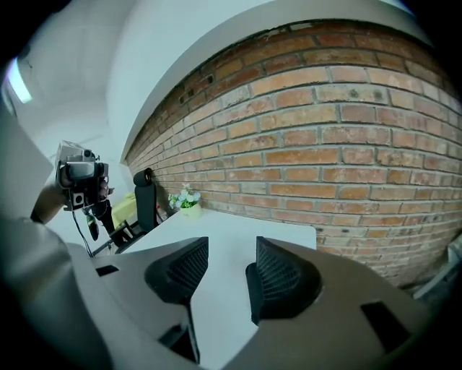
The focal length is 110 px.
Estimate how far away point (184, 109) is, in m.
0.46
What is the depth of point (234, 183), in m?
0.49
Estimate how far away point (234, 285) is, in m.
0.25
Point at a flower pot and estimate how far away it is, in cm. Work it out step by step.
Pixel: (193, 212)
Opposite edges: (183, 214), (201, 209)
Apparent size = √((201 − 183)² + (214 − 209)²) = 19 px
Physical size ≈ 11.0 cm
Depth = focal length × physical size ÷ apparent size = 110 × 11.0 ÷ 19 = 63.7 cm
